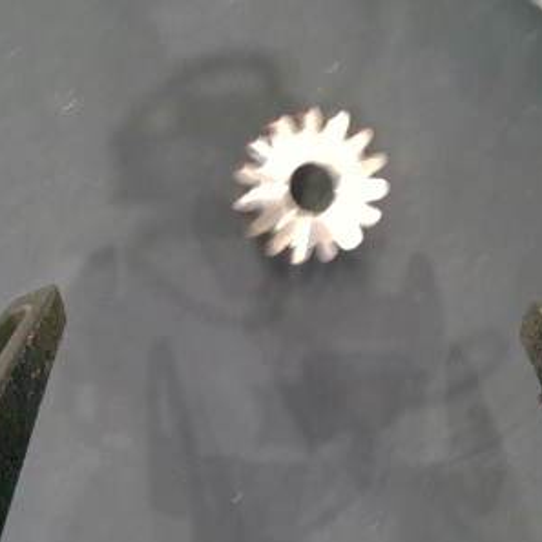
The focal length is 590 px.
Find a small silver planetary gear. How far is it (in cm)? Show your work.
Position in the image: (307, 174)
Edge pixels: (277, 122), (345, 249)
Apparent size = √((345 - 277)² + (249 - 122)²) = 144 px
Real size ≈ 4.1 cm
Depth = focal length · real size / apparent size = 590 · 4.1 / 144 = 16.8 cm
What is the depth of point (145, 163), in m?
0.187
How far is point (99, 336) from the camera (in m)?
0.205
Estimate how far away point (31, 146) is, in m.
0.182
